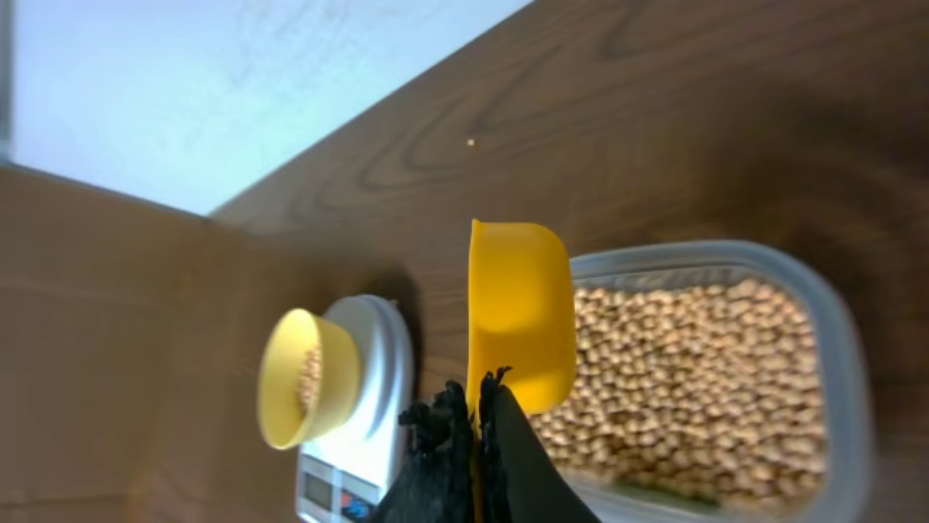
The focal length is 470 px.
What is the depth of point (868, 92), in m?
0.227
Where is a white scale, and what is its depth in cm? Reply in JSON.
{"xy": [350, 462], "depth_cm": 41.9}
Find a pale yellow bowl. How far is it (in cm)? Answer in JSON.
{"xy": [285, 353], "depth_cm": 46.0}
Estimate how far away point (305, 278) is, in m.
0.625
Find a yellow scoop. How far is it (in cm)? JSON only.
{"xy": [520, 299], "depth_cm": 13.0}
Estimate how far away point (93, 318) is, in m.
0.943
